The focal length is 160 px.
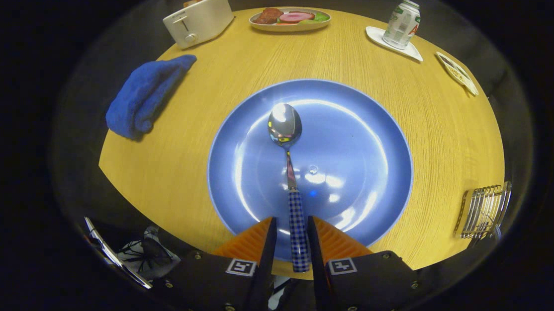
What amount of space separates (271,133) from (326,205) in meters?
0.101

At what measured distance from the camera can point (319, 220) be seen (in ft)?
0.424

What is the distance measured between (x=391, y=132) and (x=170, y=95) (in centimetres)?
36.1

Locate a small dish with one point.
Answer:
(456, 71)

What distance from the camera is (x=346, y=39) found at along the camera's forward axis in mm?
221

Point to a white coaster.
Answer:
[411, 51]

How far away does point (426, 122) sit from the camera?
0.514 ft

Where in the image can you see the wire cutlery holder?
[484, 211]

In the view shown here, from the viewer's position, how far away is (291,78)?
0.675 feet

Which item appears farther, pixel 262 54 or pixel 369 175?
pixel 262 54

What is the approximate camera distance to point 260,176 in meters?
0.165

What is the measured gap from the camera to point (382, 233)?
0.112 m

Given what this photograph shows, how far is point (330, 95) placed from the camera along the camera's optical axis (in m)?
0.173

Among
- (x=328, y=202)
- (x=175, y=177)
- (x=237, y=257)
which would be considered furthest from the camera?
(x=175, y=177)

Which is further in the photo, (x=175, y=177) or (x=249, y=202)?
(x=175, y=177)

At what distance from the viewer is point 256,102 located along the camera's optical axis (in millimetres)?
171

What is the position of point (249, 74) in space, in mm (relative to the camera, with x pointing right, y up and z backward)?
(-46, 143, -221)

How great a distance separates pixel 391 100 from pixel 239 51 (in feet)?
0.925

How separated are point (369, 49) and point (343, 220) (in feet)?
1.088

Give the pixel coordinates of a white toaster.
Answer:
(198, 19)

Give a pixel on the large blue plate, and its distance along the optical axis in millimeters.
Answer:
[370,133], 161 millimeters

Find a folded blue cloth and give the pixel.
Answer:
(143,95)

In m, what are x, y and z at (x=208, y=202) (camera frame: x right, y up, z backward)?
(-0.085, -0.064, -0.178)
